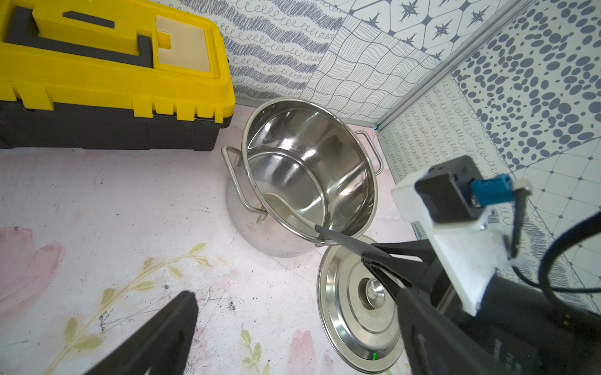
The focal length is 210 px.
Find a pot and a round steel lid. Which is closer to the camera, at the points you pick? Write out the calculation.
Pot: pixel (301, 159), depth ≈ 55.1 cm
Round steel lid: pixel (357, 307), depth ≈ 45.6 cm
Depths: 45.6 < 55.1
Answer: round steel lid
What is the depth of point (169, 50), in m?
0.30
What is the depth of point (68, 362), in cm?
26.2
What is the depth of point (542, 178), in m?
0.48
